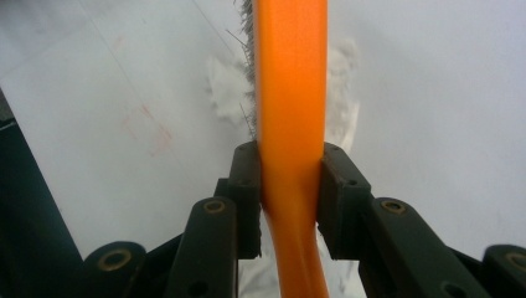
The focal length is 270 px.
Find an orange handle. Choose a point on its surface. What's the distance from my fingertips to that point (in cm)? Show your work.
Where the fingertips would meet: pixel (283, 169), depth: about 11.2 cm
Orange handle: pixel (289, 20), depth: about 8.3 cm
Forward = object depth - fingertip depth = 8.3 - 11.2 = -2.9 cm
Right of the fingertips: about 0.0 cm
Down from the fingertips: about -4.8 cm
Total distance = sqrt(forward^2 + right^2 + down^2) = sqrt((-2.9)^2 + 0.0^2 + (-4.8)^2) = 5.6 cm
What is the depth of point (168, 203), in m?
0.219
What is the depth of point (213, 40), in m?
0.245
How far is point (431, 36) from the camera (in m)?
0.224
